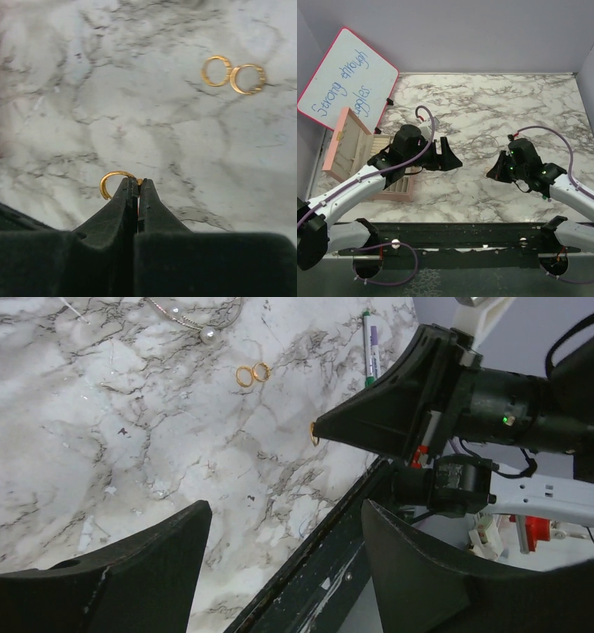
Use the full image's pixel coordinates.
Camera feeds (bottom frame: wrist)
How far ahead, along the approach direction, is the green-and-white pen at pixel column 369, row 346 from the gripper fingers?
The green-and-white pen at pixel column 369, row 346: 36.4 cm.

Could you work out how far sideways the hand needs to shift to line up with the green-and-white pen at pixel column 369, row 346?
Approximately 11.8 cm right.

